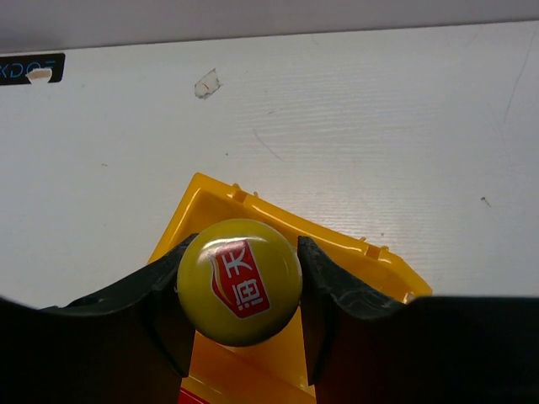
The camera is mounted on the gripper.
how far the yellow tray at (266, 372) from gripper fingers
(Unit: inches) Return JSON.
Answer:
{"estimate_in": 6}
